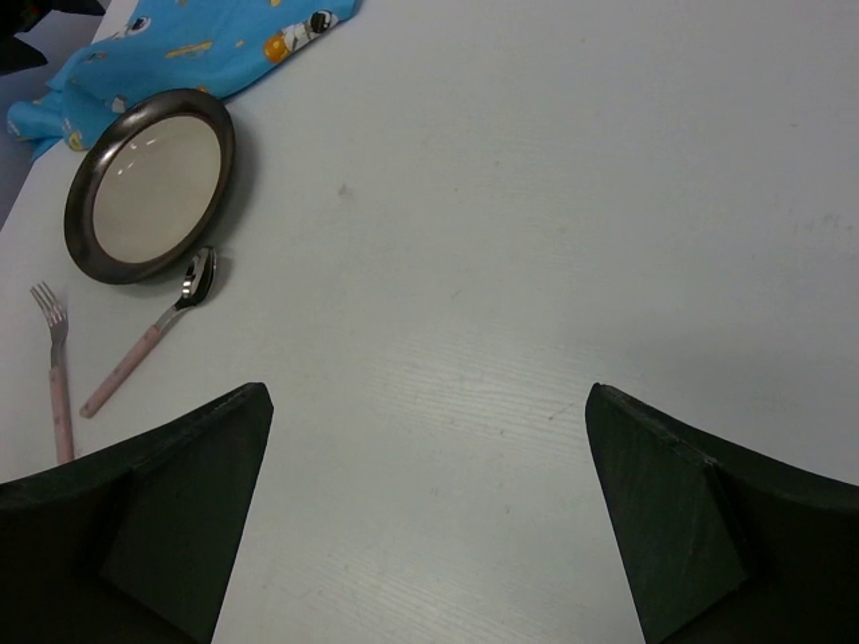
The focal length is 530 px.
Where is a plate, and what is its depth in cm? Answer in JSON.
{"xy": [150, 181], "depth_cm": 57.9}
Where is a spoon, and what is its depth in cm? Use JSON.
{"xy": [197, 281], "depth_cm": 48.8}
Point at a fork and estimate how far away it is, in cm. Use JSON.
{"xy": [55, 314], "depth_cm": 56.8}
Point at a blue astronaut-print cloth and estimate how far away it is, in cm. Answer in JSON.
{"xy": [210, 46], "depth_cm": 60.7}
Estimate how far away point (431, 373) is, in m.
0.400
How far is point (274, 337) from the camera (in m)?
0.462
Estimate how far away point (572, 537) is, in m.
0.335
